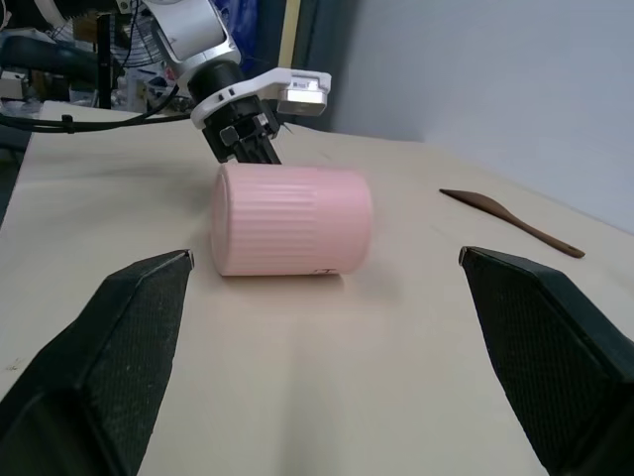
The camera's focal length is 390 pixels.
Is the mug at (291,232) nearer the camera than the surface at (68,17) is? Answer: yep
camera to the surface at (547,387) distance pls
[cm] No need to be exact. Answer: 7
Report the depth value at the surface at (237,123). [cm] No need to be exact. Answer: 31
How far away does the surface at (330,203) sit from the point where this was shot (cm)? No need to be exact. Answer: 25
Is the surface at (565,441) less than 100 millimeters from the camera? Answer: yep
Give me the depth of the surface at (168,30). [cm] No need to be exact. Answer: 29
